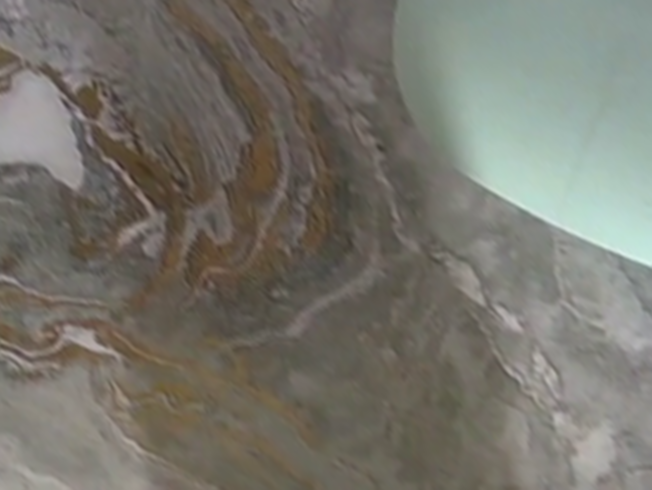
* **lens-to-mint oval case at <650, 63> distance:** 10.6 cm
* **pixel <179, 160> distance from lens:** 15.1 cm
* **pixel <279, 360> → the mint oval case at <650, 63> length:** 7.5 cm
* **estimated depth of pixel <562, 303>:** 13.9 cm
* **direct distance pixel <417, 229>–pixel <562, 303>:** 2.4 cm
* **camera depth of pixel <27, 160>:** 15.8 cm
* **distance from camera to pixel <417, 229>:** 14.3 cm
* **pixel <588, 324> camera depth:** 13.9 cm
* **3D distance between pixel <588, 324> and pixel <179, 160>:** 6.9 cm
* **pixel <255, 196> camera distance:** 14.9 cm
